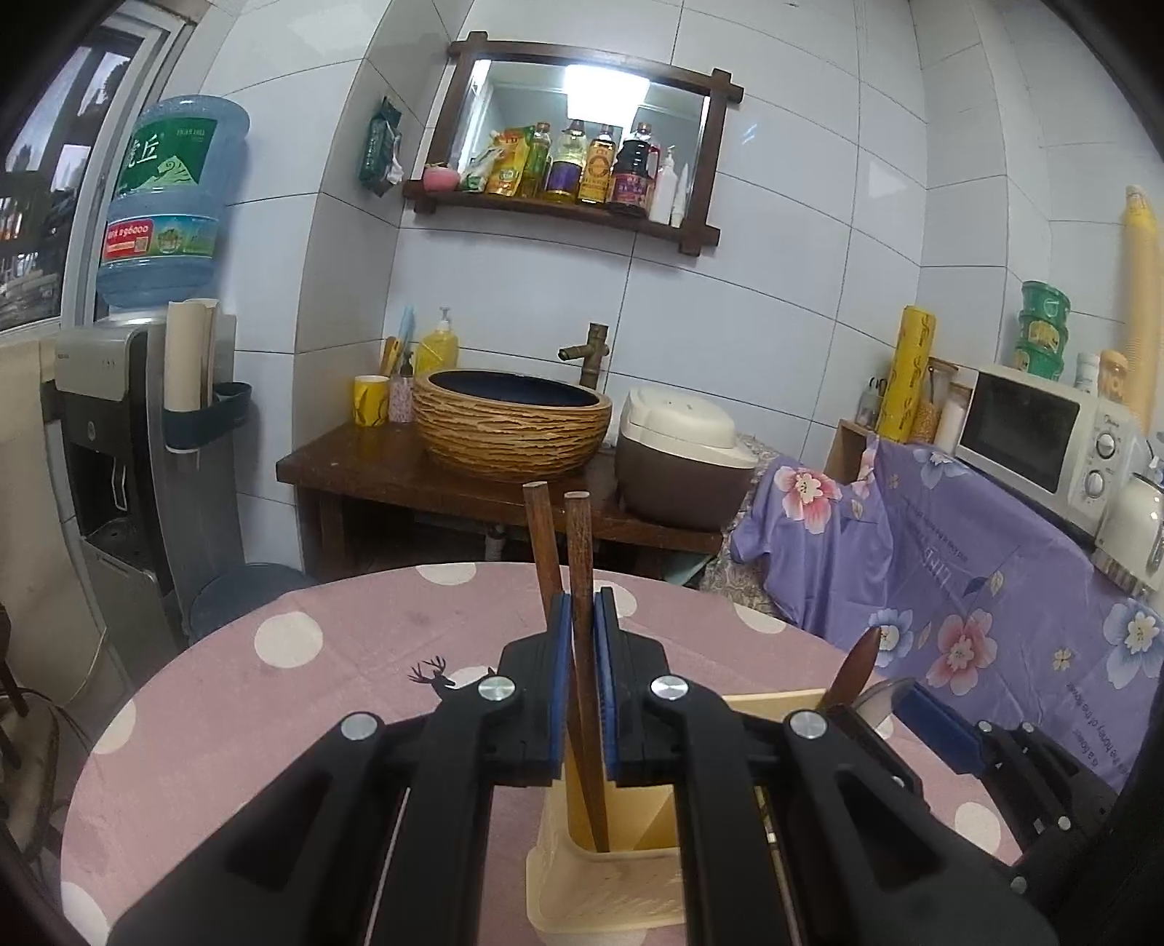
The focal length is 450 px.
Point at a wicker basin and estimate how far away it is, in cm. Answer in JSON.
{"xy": [495, 425], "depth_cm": 67.9}
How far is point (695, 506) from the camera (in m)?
0.691
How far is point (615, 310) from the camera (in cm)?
102.8
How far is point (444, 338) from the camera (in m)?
0.972
